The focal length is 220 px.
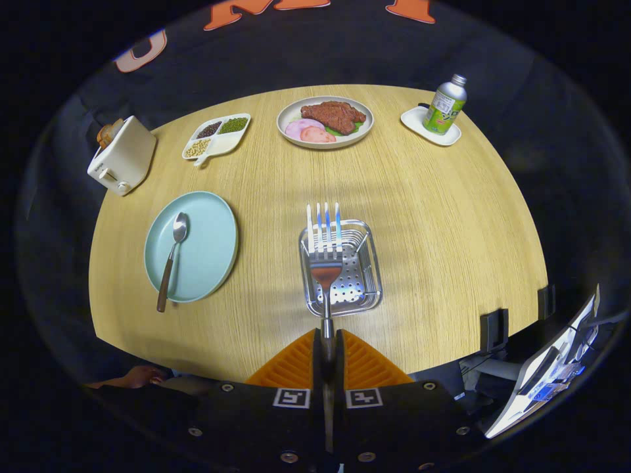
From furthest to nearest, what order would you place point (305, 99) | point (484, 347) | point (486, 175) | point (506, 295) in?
1. point (305, 99)
2. point (486, 175)
3. point (506, 295)
4. point (484, 347)

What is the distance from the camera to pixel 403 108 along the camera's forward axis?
0.422 meters

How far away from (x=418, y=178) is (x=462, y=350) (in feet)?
1.156

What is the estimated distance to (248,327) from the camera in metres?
0.288

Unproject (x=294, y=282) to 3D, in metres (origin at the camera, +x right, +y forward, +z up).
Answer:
(-0.031, 0.304, -0.076)

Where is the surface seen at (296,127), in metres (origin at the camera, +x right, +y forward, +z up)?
(-0.042, 0.393, 0.258)

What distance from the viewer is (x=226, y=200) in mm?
366

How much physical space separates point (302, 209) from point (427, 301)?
25.5 cm

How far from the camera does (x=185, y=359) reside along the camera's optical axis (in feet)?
0.914

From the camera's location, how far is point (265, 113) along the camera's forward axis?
46.3 cm

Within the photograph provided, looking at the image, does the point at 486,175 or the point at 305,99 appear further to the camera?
the point at 305,99

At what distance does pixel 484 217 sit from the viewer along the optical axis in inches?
12.13

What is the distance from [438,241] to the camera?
0.995 feet

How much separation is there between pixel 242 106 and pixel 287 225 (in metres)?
0.477

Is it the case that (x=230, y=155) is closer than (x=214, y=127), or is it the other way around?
(x=230, y=155)

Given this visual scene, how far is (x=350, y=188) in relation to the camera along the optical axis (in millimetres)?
348

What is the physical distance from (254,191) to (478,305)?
44.8 cm

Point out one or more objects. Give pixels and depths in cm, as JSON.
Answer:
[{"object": "holder", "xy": [349, 270], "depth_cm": 29.2}]
